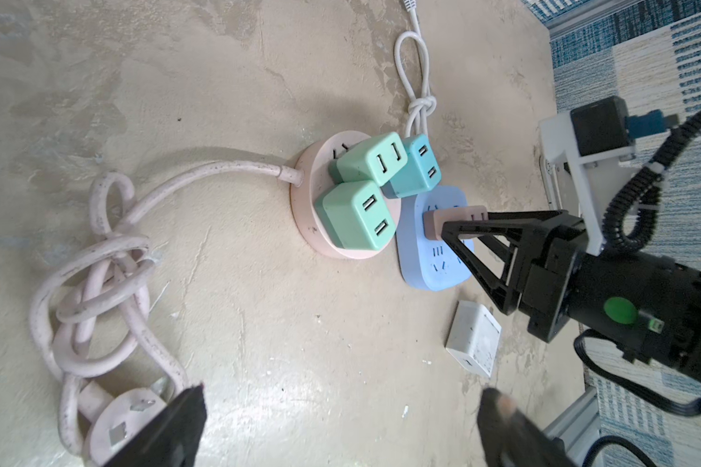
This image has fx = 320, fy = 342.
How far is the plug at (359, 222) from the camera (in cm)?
20.5
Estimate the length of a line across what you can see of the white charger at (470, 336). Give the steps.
Physical size: about 5.8 cm
Edge pixels: (450, 331), (497, 344)
Size in pixels = sqrt((497 - 450)^2 + (344 - 331)^2) = 49 px
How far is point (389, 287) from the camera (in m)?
0.312
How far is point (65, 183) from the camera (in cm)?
17.2
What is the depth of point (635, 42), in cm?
62.9
